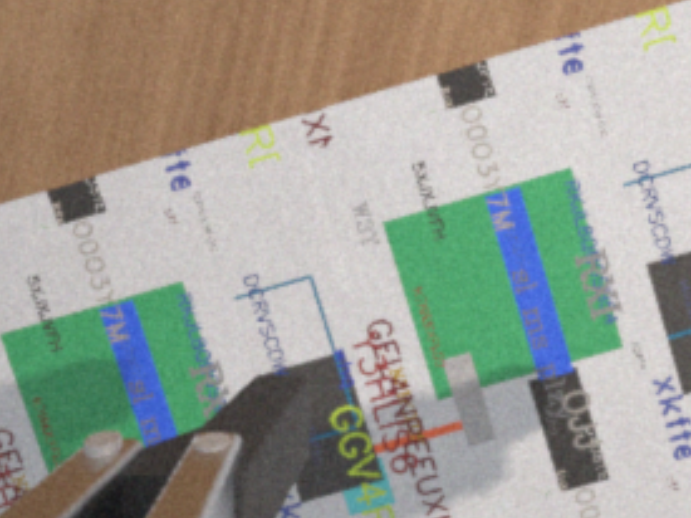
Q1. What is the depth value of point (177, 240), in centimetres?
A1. The depth is 20.9cm.

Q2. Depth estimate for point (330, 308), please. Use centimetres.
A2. I'd estimate 20.4cm.

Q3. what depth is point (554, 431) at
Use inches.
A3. It's about 7.8in away.

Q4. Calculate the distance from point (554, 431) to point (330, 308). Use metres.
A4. Estimated: 0.067m.

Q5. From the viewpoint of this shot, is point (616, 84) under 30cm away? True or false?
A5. True

